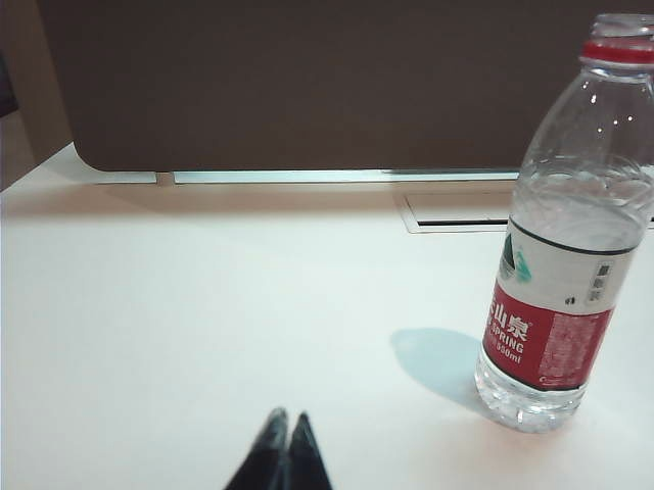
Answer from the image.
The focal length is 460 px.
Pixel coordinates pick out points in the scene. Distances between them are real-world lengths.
Question: Measure the straight-line distance from pixel (11,459) to pixel (559,343).
Answer: About 0.311 meters

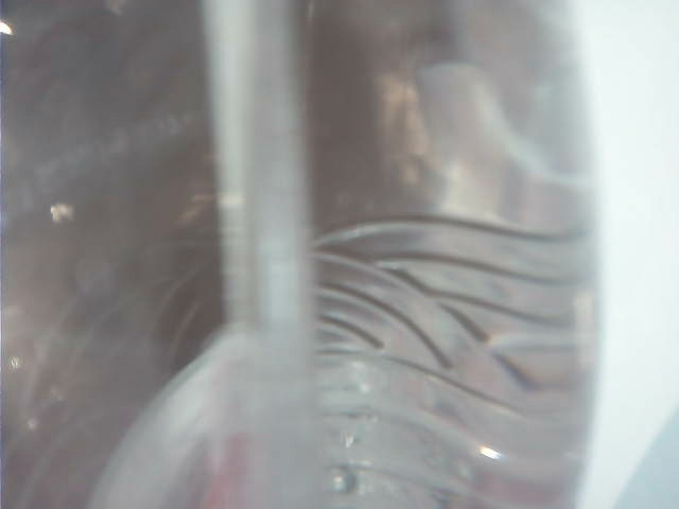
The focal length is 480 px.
Question: Measure the straight-line distance from pixel (649,39) to pixel (516,97).
Answer: About 0.058 meters

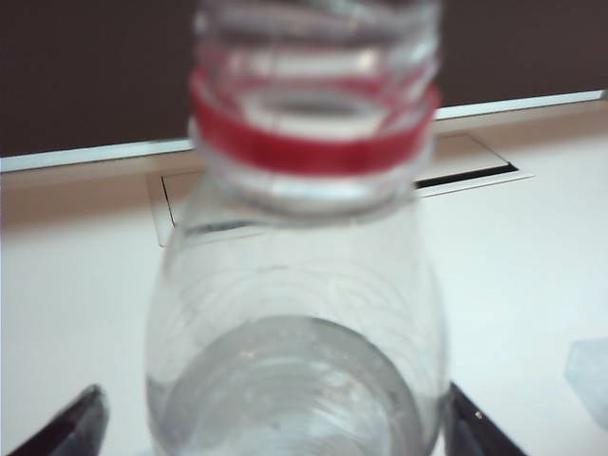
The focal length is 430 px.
Question: Measure the straight-line distance from pixel (373,191) to pixel (565,95).
Answer: About 0.405 meters

